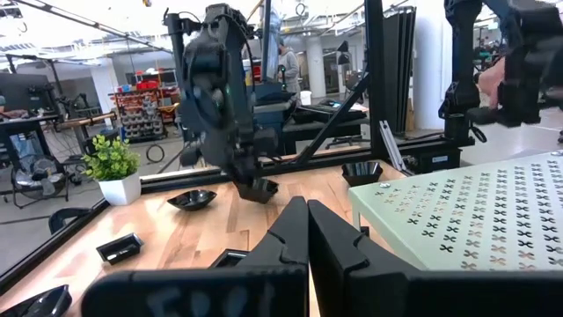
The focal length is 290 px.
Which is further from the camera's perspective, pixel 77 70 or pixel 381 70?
pixel 77 70

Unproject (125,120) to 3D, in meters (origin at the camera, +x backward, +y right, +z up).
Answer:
(-4.271, -2.393, 0.617)

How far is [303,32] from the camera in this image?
3881mm

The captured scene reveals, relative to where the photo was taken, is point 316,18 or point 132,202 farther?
point 316,18

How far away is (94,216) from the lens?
26.95 inches

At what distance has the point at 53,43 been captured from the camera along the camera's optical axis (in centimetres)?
398.8

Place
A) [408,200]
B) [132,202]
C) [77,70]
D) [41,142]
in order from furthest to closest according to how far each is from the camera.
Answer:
[77,70], [41,142], [132,202], [408,200]

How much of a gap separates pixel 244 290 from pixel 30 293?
1.879 feet

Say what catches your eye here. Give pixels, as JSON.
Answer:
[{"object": "plate", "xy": [256, 187]}]

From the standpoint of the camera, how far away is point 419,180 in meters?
0.263

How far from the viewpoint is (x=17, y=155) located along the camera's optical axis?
3.532 m

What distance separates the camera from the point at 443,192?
0.232 meters

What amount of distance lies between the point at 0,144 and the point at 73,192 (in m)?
1.190

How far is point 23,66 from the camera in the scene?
3.907 metres

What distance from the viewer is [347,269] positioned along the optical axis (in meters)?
0.061

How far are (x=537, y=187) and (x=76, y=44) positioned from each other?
5.244 metres

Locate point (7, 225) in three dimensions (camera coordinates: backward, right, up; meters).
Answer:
(-2.795, -2.737, -0.640)

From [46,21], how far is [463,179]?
5.395 m
